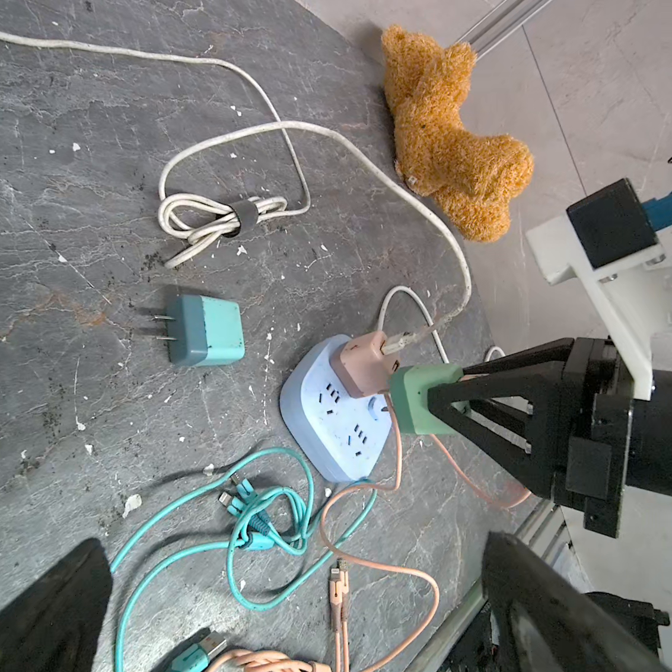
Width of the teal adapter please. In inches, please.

2.0 inches

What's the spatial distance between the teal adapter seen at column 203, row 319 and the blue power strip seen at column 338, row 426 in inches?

5.2 inches

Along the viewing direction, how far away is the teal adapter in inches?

10.3 inches

